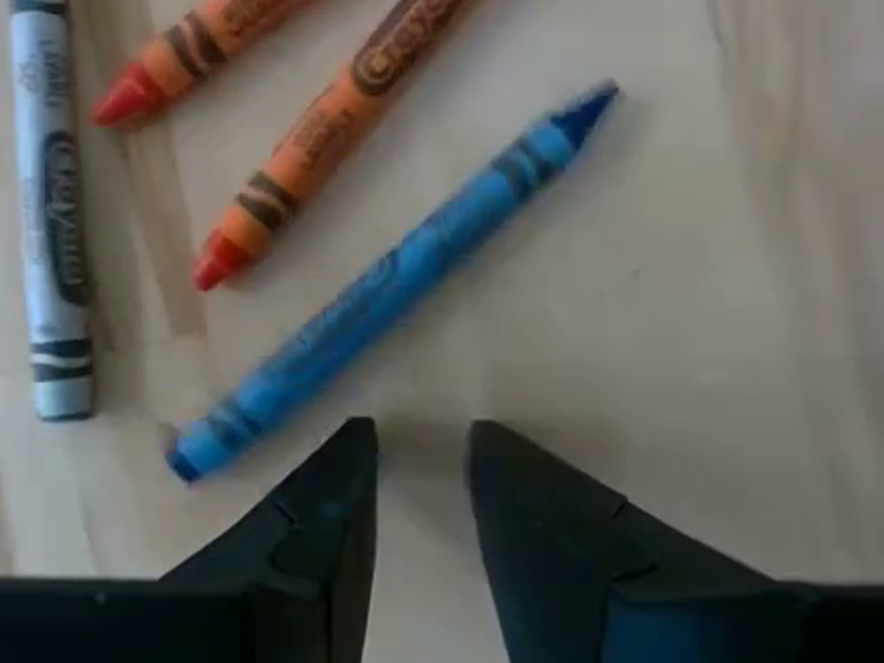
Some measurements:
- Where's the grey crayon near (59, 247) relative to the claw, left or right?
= left
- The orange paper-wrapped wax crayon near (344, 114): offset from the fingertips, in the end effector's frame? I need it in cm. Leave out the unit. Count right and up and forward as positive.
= (-1.5, +5.3, +1.3)
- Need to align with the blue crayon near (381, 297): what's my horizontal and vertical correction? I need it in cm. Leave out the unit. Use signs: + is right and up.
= (-0.9, +2.5)
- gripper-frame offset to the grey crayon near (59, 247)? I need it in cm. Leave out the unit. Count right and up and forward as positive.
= (-6.2, +3.2, +1.1)
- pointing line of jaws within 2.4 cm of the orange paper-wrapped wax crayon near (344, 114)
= No.
